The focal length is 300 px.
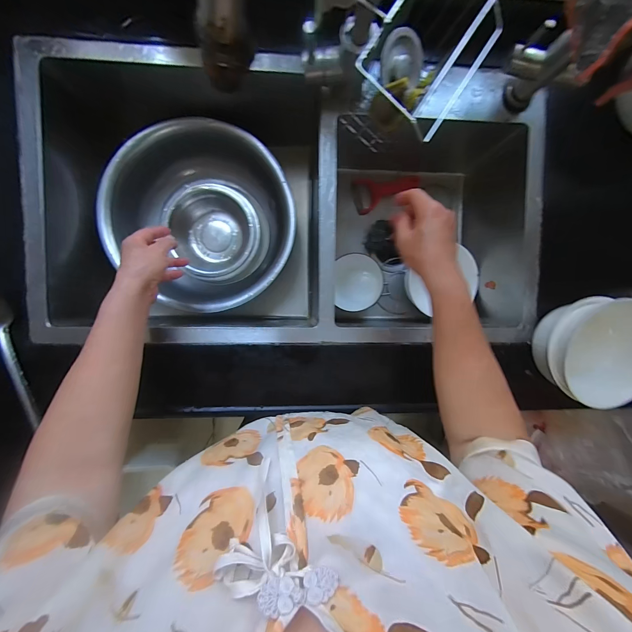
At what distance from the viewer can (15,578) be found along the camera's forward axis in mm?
198

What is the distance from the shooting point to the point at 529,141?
0.468 meters

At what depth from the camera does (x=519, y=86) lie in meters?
0.445

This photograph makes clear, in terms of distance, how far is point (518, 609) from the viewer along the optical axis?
0.172 metres

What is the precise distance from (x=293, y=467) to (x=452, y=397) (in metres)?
0.200

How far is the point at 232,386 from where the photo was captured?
0.495 metres

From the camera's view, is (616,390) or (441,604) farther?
(616,390)

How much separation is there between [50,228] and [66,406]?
0.289m

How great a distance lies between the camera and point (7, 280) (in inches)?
18.83

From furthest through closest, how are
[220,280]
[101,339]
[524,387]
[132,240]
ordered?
[220,280], [524,387], [132,240], [101,339]

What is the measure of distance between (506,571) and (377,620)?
0.289ft

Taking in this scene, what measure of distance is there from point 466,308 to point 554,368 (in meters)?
0.195

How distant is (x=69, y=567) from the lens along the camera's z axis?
0.668 ft

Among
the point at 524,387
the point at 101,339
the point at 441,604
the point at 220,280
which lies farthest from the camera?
the point at 220,280

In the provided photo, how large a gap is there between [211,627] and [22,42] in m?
0.685

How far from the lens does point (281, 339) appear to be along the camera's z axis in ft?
1.516

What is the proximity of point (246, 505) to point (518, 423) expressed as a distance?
0.300 m

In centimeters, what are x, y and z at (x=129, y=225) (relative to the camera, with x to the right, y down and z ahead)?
(-35.6, -17.3, 56.7)

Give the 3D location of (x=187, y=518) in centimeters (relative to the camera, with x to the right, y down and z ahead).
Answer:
(-10.9, 17.3, 25.3)

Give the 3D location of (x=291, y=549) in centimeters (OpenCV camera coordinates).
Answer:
(-1.8, 17.1, 21.7)

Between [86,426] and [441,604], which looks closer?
[441,604]

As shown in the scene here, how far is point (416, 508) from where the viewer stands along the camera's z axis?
23.1 centimetres

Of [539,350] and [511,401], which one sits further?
[539,350]
